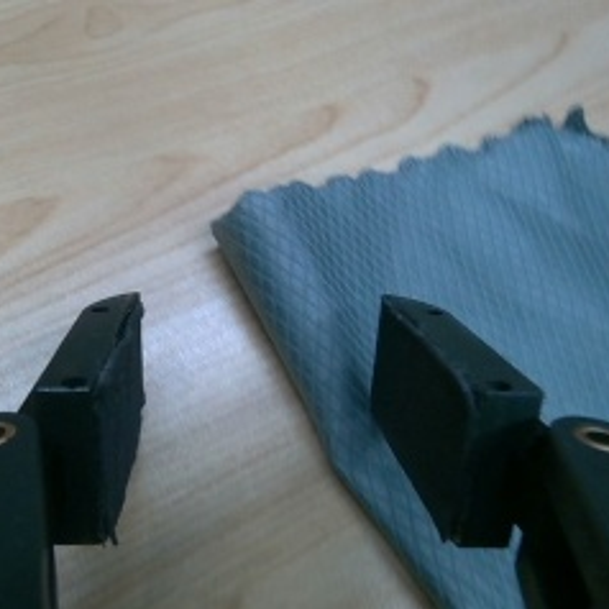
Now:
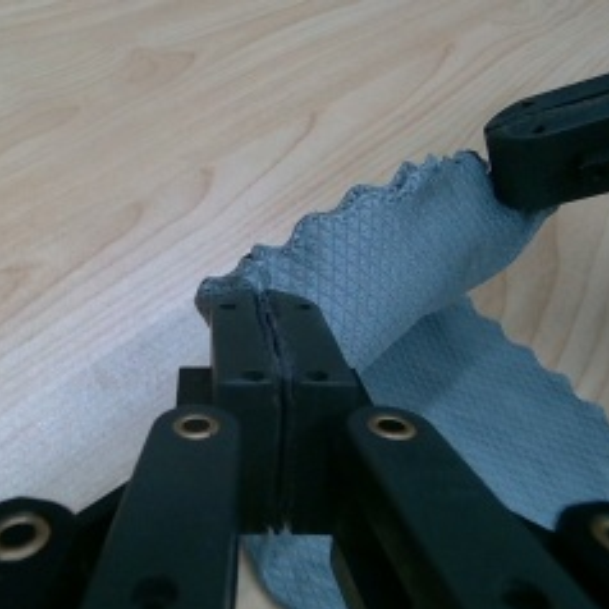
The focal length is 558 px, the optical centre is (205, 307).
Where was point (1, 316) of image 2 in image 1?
[150, 211]
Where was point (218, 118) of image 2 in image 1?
[440, 22]
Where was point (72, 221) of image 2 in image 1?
[249, 114]
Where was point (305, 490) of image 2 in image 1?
on the gripper
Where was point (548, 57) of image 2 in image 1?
out of view
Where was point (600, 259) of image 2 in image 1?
out of view
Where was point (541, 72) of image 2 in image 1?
out of view
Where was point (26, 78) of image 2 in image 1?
out of view
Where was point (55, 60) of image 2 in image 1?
out of view
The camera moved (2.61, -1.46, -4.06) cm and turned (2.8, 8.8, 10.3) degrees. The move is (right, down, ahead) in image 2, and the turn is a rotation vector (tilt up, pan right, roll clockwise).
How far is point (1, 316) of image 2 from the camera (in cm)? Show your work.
In image 1: (150, 211)
Lens distortion: small
With the camera's turn undone = (150, 211) rotated by (-2.8, -8.8, -10.3) degrees = (48, 256)
Shift in y = 256 - 316 = -60 px
Pixels from centre = 256 - 307 = -51 px
Depth = (focal length · move down - pixels from centre · move ahead) / shift = (558 · (-1.46) - (-51) · (-4.06)) / (-60) = (-814.68 - 207.06) / (-60) = -1021.74 / (-60) = 17.0 cm
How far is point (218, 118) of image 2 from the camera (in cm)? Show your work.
In image 1: (440, 22)
Lens distortion: small
With the camera's turn undone = (440, 22) rotated by (-2.8, -8.8, -10.3) degrees = (293, 40)
Shift in y = 40 - 118 = -78 px
Pixels from centre = 40 - 307 = -267 px
Depth = (focal length · move down - pixels from centre · move ahead) / shift = (558 · (-1.46) - (-267) · (-4.06)) / (-78) = (-814.68 - 1084.02) / (-78) = -1898.7 / (-78) = 24.3 cm
